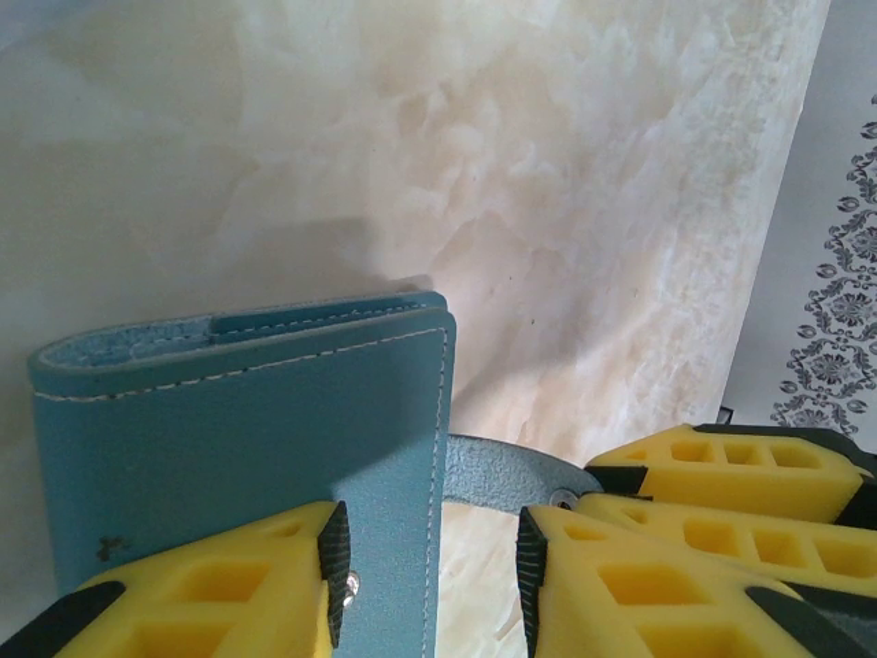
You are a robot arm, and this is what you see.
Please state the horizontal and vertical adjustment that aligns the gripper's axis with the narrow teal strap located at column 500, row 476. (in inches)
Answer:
Right 0.7 inches, down 0.9 inches.
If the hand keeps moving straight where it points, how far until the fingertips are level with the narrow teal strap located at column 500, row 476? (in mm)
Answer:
41 millimetres.
